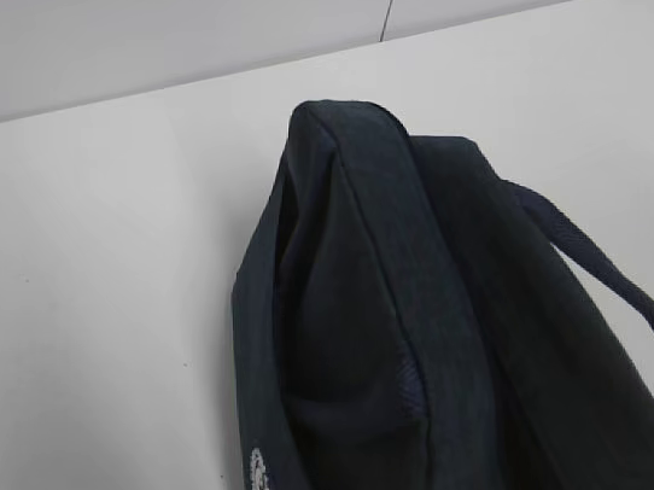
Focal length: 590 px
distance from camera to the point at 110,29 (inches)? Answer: Around 18.1 inches.
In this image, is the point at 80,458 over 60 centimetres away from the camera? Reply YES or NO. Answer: NO
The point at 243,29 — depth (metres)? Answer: 0.521 metres or so.
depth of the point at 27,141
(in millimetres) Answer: I'd say 470 millimetres.
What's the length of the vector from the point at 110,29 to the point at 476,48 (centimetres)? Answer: My estimate is 35.2 centimetres.
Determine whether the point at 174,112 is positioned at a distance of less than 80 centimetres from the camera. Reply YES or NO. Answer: YES
